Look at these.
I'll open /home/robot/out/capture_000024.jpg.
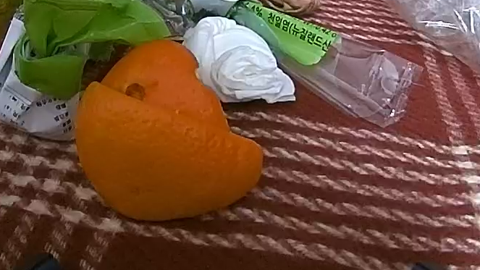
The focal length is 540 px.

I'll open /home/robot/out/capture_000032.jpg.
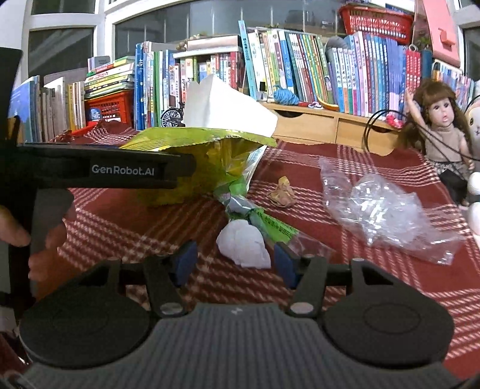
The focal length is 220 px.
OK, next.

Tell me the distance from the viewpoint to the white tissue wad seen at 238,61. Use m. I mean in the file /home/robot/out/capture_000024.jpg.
0.214 m

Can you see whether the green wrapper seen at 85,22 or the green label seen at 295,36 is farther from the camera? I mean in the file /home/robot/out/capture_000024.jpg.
the green label

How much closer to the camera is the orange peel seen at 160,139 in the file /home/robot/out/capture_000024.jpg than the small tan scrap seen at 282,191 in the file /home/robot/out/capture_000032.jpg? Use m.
0.115 m

